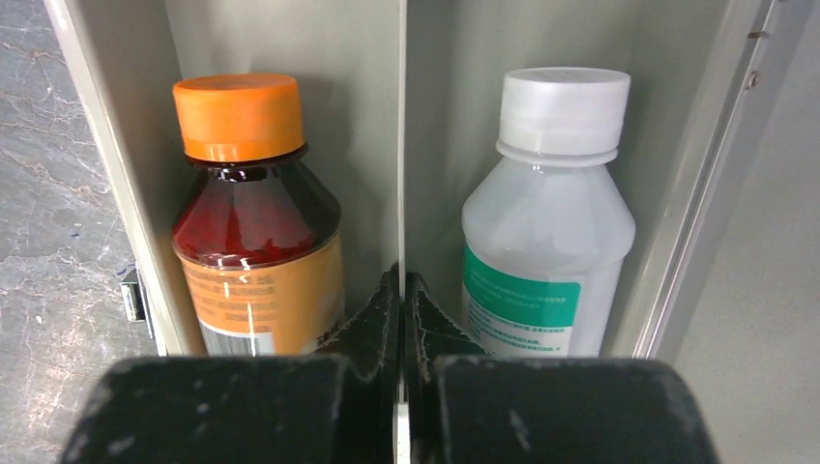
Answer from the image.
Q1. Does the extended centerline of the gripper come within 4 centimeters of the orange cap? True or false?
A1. false

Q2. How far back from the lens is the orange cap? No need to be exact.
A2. 11 centimeters

